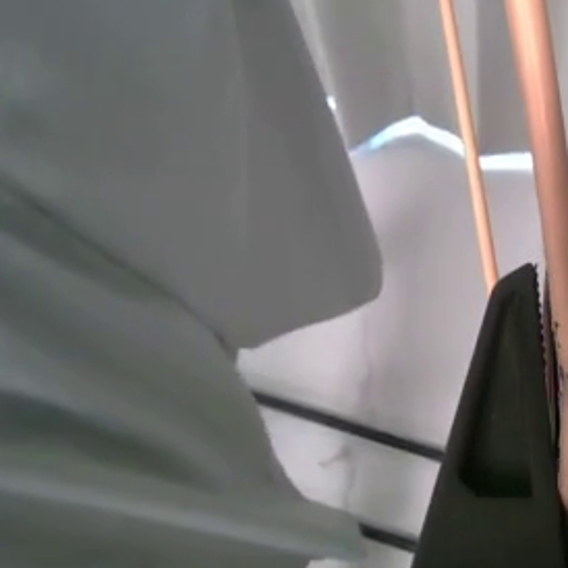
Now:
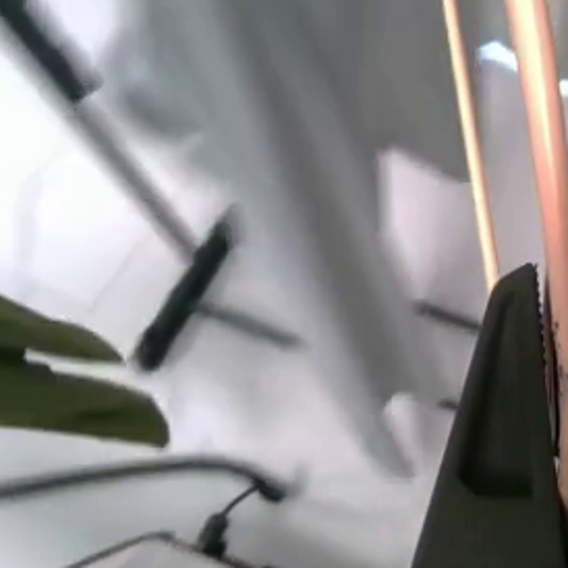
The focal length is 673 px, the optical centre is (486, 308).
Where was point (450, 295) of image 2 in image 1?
[379, 404]
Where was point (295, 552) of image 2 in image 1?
out of view
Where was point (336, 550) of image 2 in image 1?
out of view
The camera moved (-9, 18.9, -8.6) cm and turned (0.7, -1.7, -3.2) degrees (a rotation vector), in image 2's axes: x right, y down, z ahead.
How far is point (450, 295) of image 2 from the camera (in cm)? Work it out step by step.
Same point in image 1: (379, 404)
Lens distortion: small
Without the rotation = (379, 404) rotated by (-0.7, 1.7, 3.2) degrees = (394, 406)
Shift in y = 406 - 295 = 111 px
Pixels from centre = 406 - 308 = 98 px
Depth = (focal length * move down - pixels from centre * move ahead) / shift = (673 * 18.9 - 98 * (-8.6)) / 111 = (12719.7 - (-842.8)) / 111 = 13562.5 / 111 = 122.2 cm
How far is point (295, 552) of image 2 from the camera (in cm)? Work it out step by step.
Same point in image 1: out of view, so can't triangulate
Depth by eye ~ 103.4 cm
